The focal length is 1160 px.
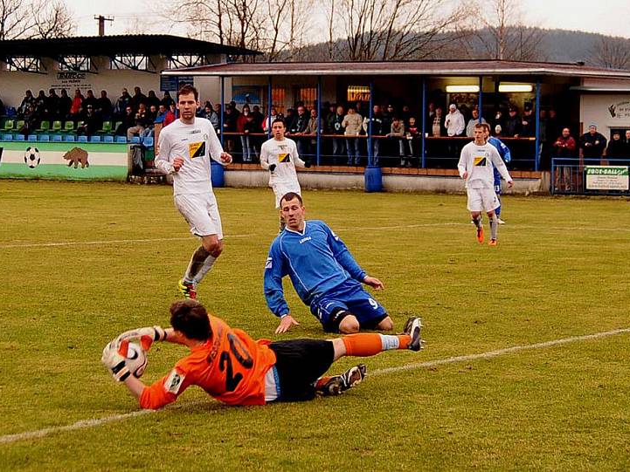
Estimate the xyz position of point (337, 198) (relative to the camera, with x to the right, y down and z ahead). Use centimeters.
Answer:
(62, -103, 3157)

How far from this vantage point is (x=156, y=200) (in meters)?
29.2

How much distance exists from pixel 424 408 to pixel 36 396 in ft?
8.20

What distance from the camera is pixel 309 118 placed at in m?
37.8

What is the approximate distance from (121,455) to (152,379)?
192 centimetres

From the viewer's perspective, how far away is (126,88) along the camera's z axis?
149 feet

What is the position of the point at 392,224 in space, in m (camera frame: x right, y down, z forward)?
(1.49, -0.22, 22.19)

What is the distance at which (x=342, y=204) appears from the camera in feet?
94.7

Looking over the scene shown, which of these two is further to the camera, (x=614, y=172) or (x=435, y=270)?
(x=614, y=172)

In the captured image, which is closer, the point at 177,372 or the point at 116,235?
the point at 177,372

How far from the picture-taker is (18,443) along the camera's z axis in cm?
635

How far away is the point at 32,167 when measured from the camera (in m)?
38.3

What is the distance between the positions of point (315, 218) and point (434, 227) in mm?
3481

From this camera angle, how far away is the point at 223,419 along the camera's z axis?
695cm

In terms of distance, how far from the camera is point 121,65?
151ft

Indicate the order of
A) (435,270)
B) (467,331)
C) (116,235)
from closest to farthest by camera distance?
(467,331) → (435,270) → (116,235)

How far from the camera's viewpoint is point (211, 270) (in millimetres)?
14536

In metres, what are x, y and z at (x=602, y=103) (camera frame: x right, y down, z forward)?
(8.80, -4.07, 35.45)

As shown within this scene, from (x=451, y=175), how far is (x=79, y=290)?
2347cm

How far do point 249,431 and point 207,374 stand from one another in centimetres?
49

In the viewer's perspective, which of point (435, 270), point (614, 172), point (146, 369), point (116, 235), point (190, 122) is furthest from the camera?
point (614, 172)

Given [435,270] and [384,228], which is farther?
[384,228]

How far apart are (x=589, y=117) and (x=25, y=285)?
26.1m
